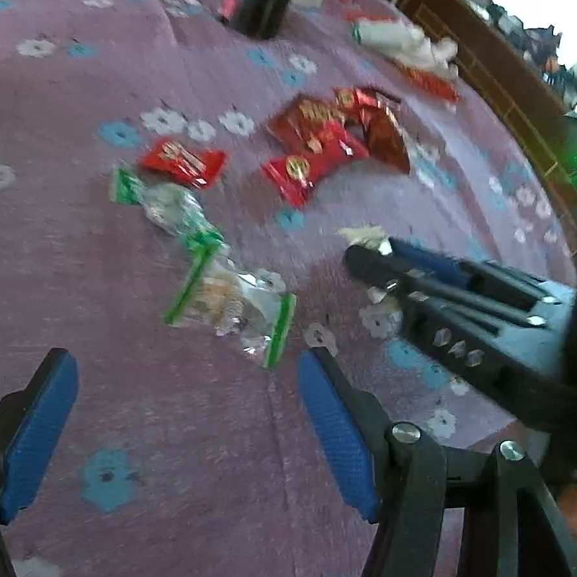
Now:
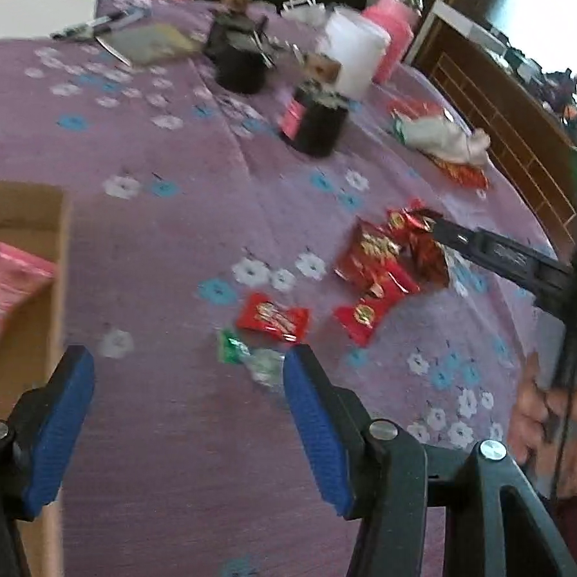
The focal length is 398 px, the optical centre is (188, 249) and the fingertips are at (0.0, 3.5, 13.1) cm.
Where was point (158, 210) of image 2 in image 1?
[69, 66]
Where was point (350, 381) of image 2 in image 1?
[278, 242]
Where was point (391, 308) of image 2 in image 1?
[333, 172]
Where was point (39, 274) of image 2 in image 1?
out of view
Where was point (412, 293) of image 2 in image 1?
[359, 158]
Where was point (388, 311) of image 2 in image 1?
[331, 175]
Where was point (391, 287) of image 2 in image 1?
[333, 146]
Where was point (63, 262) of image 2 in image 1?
out of view
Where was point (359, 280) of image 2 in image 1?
[295, 141]
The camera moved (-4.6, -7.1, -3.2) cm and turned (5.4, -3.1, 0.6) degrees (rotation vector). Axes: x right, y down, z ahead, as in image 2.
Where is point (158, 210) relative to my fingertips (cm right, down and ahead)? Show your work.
Match in image 1: (69, 66)
Lens distortion: too large to triangulate
Depth: about 28.4 cm
Right of the camera = (x - centre x) * depth / focal length = (158 - 188) * 28.4 / 398 = -2.1 cm
Down from the camera = (y - centre y) * depth / focal length = (210 - 249) * 28.4 / 398 = -2.8 cm
Offset = (right, down, depth) - fingertips = (-2.1, -2.8, 28.4) - (0.0, 3.5, 13.1) = (-2.1, -6.3, 15.3) cm
Between the fingers? no
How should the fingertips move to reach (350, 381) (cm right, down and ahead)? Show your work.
Match in image 1: (278, 242)
Lens distortion: too large to triangulate
Depth: about 23.4 cm
Right of the camera: about 10.6 cm
Down from the camera: about 8.6 cm
Offset = (right, down, depth) - fingertips = (10.6, 8.6, 23.4) - (0.0, 3.5, 13.1) = (10.6, 5.1, 10.3) cm
Between the fingers? no
